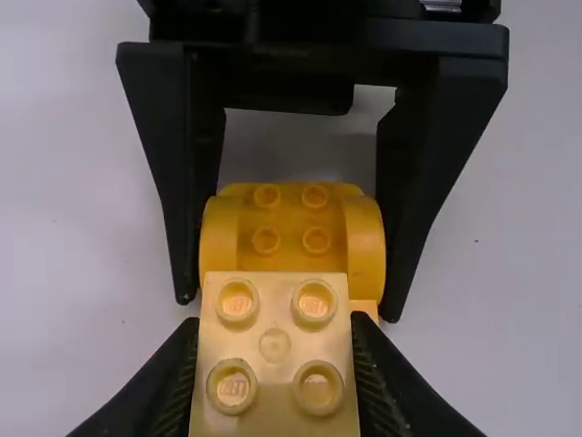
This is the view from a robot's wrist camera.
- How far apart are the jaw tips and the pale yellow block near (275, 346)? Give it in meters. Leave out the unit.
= 0.011
